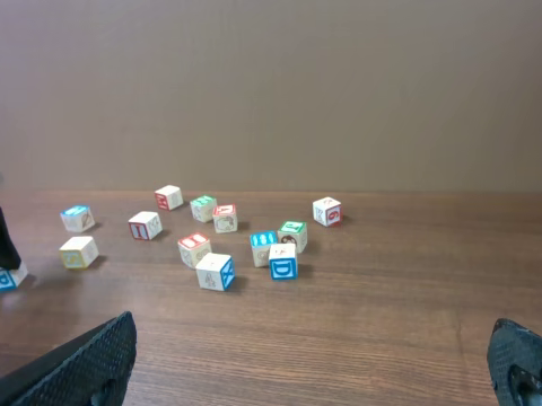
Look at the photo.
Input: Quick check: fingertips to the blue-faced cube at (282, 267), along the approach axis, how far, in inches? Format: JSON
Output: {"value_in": 10.7}
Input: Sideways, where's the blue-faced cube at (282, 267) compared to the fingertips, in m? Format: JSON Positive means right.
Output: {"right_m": -0.035}
